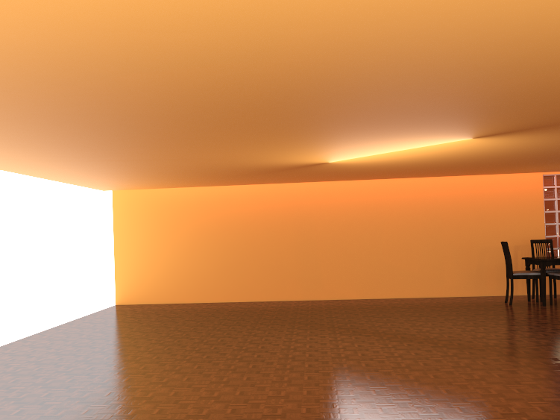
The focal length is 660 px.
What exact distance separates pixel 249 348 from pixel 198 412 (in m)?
2.06

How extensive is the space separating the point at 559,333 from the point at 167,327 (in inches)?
155

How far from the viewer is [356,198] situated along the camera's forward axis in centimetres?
980

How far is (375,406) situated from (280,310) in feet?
15.9

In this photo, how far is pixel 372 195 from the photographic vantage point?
9.79 meters

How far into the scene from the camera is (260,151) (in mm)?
5741

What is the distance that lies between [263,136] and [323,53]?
86.3 inches

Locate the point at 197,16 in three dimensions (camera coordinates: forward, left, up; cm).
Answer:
(219, 27, 64)

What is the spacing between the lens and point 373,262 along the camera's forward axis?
976 centimetres

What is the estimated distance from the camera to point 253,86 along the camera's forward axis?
326 centimetres

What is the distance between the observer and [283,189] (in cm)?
986

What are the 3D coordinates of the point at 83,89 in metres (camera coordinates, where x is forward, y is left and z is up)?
(3.14, 0.94, 0.58)

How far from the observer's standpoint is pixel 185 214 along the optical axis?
9920 millimetres

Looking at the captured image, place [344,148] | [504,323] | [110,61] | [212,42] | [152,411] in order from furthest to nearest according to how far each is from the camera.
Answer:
[504,323]
[344,148]
[152,411]
[110,61]
[212,42]

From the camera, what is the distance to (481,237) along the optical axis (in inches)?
381

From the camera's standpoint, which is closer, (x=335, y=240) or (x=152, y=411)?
(x=152, y=411)

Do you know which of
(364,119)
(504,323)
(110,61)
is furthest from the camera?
(504,323)

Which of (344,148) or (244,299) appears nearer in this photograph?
(344,148)

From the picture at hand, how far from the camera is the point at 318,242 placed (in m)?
9.81

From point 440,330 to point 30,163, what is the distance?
4.20m

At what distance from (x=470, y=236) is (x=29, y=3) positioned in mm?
8525

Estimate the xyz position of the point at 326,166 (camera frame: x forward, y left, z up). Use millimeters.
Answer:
(7322, -513, 474)
